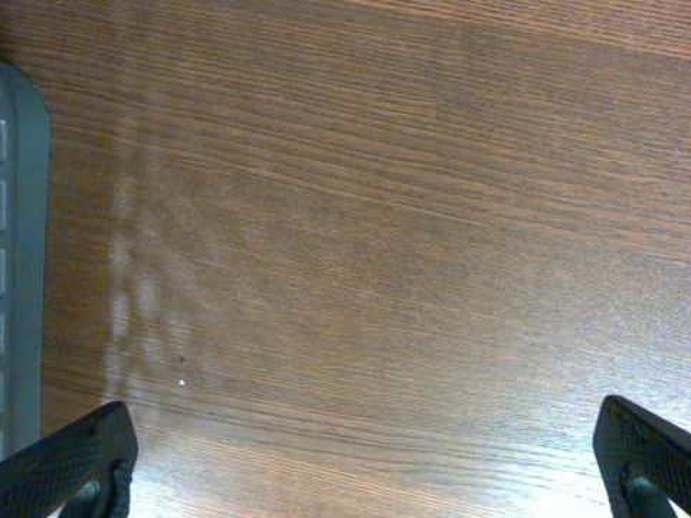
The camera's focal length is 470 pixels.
* **the surface at column 602, row 202 vs the surface at column 48, row 233 farther:** The surface at column 48, row 233.
* **the surface at column 75, row 487 vs the surface at column 131, row 30 farther:** The surface at column 131, row 30.
* **estimated depth of the surface at column 504, row 361:** 0.278 m.
* **distance camera to the surface at column 632, row 238:** 0.255 m.
* **measured distance the surface at column 75, row 487 to the surface at column 632, row 238:** 0.276 m.
* **point-to-point distance the surface at column 504, row 361–the surface at column 602, row 202:** 0.108 m.
* **depth at the surface at column 681, row 359:** 0.263 m.
